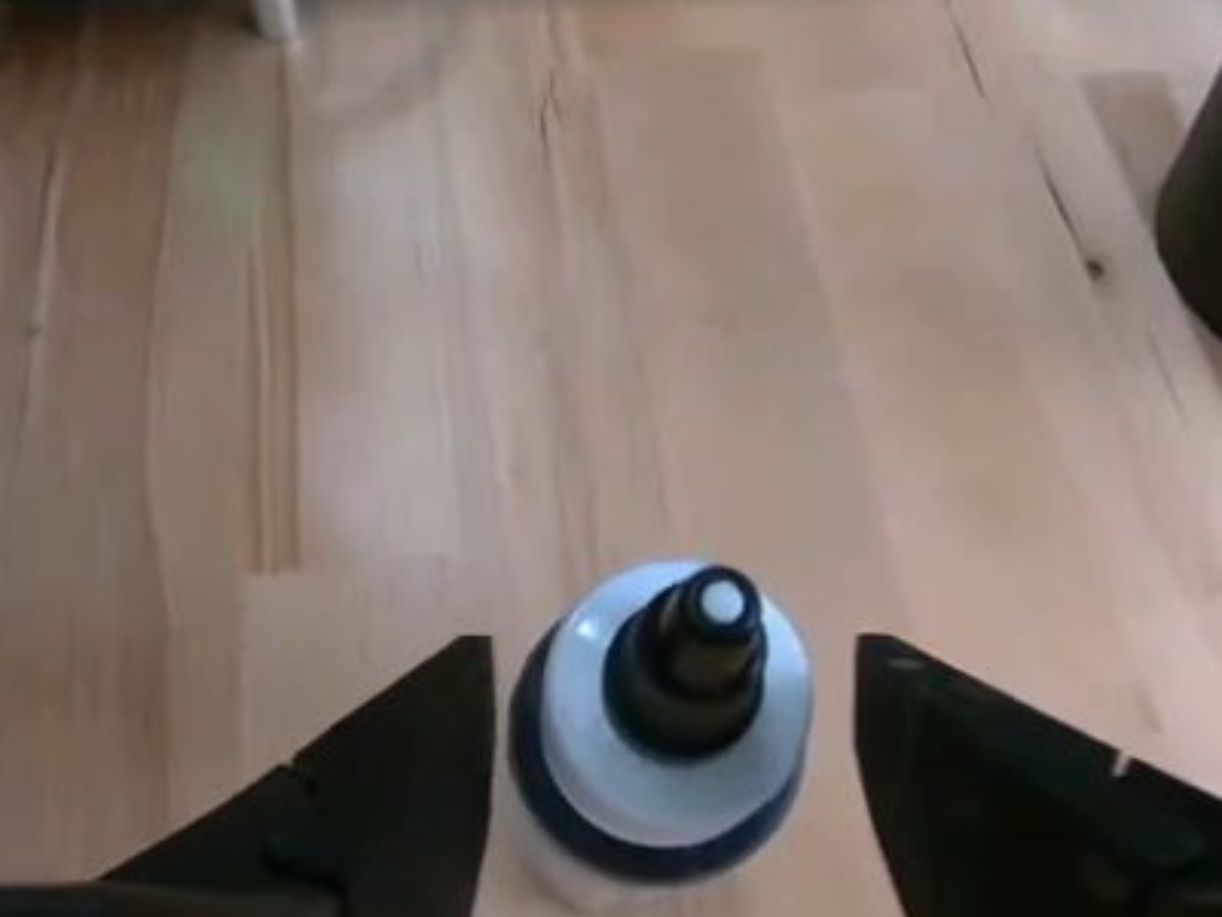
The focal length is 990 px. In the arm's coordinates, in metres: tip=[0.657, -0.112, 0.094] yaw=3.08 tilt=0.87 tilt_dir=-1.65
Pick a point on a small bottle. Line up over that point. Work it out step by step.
Small bottle: at (673, 753)
Going straight down, the gripper lands at: (688, 673)
Offset right in the image ≈ -0.003 m
Offset up in the image ≈ -0.012 m
Image right, in the arm's axes = (cos(yaw), sin(yaw)) = (cos(3.08), sin(3.08)) = (-0.998, 0.062)
Image up, in the arm's axes = (-sin(yaw), cos(yaw)) = (-0.062, -0.998)
Move = offset right · image right + offset up · image up = -0.003 · (-0.998, 0.062) + (-0.012) · (-0.062, -0.998) = (0.004, 0.012) m
New position = tip + move = (0.657, -0.112) + (0.004, 0.012) = (0.661, -0.100) m
Length of the move = √(0.004² + 0.012²) = 0.013 m
Lined up to begin with (within 0.02 m)? 0.013 < 0.02, so yes
